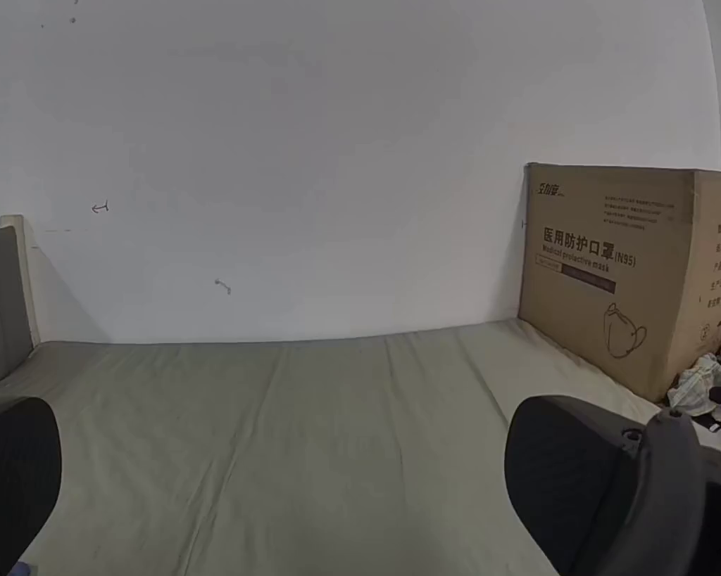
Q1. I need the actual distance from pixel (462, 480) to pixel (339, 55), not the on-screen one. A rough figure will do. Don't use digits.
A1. Thirty-nine inches

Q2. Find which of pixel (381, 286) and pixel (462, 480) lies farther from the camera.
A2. Pixel (381, 286)

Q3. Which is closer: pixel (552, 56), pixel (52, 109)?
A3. Pixel (52, 109)

